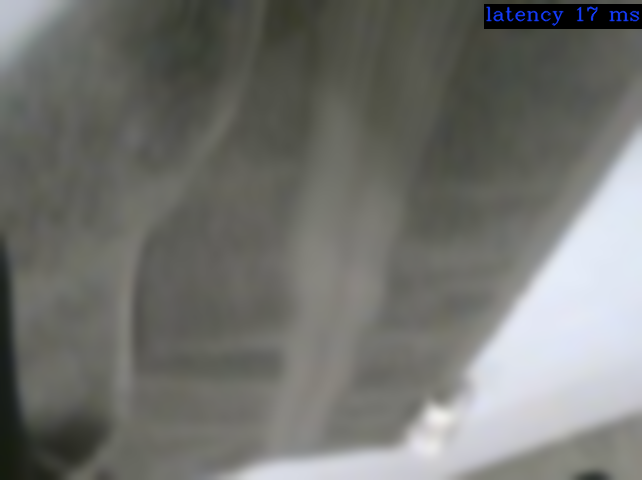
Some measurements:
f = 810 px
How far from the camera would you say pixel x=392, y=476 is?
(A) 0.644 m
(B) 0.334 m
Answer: A
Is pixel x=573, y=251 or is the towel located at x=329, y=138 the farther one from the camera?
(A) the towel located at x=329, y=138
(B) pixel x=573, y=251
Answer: B
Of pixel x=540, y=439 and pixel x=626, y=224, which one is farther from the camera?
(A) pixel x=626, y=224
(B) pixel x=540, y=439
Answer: B
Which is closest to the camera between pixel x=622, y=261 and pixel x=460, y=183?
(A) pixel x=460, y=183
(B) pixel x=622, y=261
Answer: A
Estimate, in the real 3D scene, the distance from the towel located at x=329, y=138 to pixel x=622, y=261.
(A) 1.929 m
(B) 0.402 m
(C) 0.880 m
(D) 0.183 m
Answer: D
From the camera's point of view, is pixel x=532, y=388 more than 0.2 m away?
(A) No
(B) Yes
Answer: B
